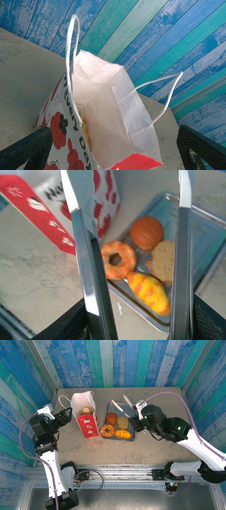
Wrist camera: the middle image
### Does the grey tray located at (215, 233) lie closer than 18 centimetres to the tips of the claw? Write 1 for yes and 0 for no.
0

